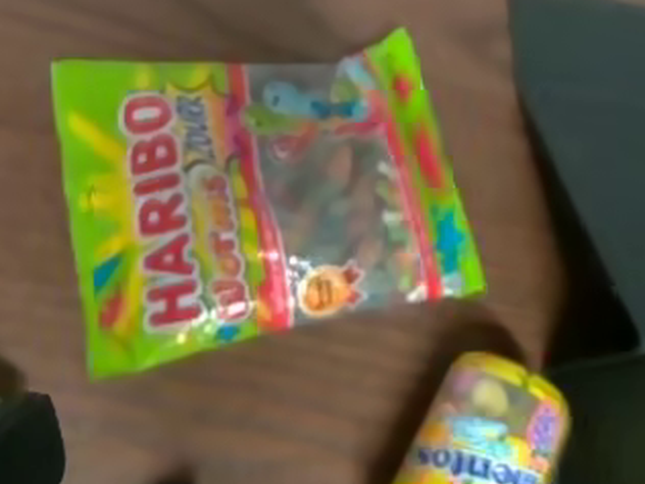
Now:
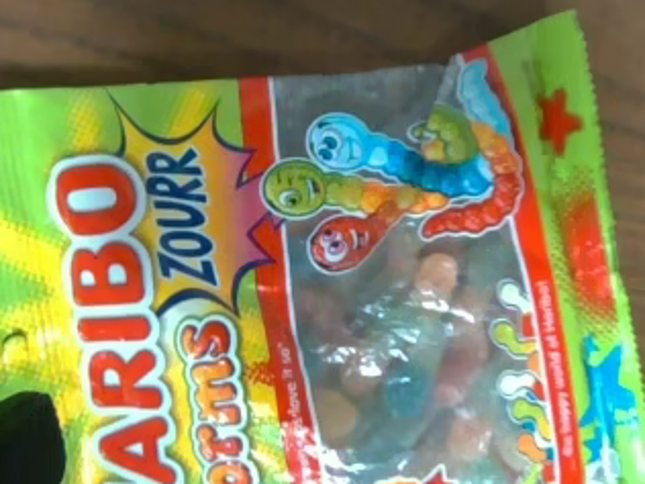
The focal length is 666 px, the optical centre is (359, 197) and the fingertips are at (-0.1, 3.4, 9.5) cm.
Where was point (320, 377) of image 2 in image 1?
[279, 208]
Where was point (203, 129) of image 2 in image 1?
[206, 85]
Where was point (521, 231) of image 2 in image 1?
[388, 136]
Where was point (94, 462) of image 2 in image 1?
[141, 271]
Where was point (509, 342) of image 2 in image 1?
[386, 194]
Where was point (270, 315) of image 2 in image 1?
[248, 179]
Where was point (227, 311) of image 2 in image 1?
[224, 173]
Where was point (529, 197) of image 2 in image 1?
[391, 119]
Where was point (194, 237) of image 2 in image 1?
[203, 136]
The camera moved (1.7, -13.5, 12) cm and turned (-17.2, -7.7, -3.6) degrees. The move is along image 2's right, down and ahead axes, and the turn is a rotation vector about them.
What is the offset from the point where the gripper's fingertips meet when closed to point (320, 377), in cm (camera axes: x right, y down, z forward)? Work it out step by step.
Match in image 1: (279, 208)
Lens distortion: small
Without the rotation = (279, 208) rotated by (17.2, 7.7, 3.6) degrees = (374, 1)
Disparity in y = 1 − 377 = -376 px
Pixels from centre = 1 − 197 = -196 px
Depth = (focal length × move down − pixels from centre × move ahead) / disparity = (666 × (-13.5) − (-196) × 12) / (-376) = (-8991 − (-2352)) / (-376) = -6639 / (-376) = 17.7 cm
Right of the camera = (x − centre x) × depth / focal length = (320 − 359) × 17.7 / 666 = -1.0 cm
Down from the camera = (y − centre y) × depth / focal length = (377 − 197) × 17.7 / 666 = 4.8 cm
From the fingertips = (right, down, depth) − fingertips = (-1.0, 4.8, 17.7) − (-0.1, 3.4, 9.5) = (-0.9, 1.4, 8.2) cm
If I closed now, would that point be between the fingertips? no
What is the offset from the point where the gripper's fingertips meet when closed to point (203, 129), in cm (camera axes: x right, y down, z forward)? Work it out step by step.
Match in image 1: (206, 85)
Lens distortion: small
Without the rotation = (206, 85) rotated by (17.2, 7.7, 3.6) degrees = (302, -141)
Disparity in y = -141 − 129 = -270 px
Pixels from centre = -141 − 197 = -338 px
Depth = (focal length × move down − pixels from centre × move ahead) / disparity = (666 × (-13.5) − (-338) × 12) / (-270) = (-8991 − (-4056)) / (-270) = -4935 / (-270) = 18.3 cm
Right of the camera = (x − centre x) × depth / focal length = (203 − 359) × 18.3 / 666 = -4.3 cm
Down from the camera = (y − centre y) × depth / focal length = (129 − 197) × 18.3 / 666 = -1.9 cm
From the fingertips = (right, down, depth) − fingertips = (-4.3, -1.9, 18.3) − (-0.1, 3.4, 9.5) = (-4.2, -5.3, 8.8) cm
If I closed now, would that point be between the fingertips? no
